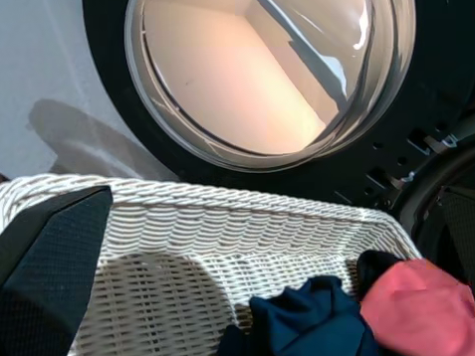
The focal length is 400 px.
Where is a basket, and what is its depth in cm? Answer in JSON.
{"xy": [189, 250], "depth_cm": 33.3}
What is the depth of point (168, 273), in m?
0.308
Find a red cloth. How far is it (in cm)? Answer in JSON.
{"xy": [421, 314], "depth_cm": 38.1}
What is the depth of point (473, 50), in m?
0.355
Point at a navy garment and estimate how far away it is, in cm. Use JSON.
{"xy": [309, 346], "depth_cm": 27.2}
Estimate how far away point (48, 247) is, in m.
0.077
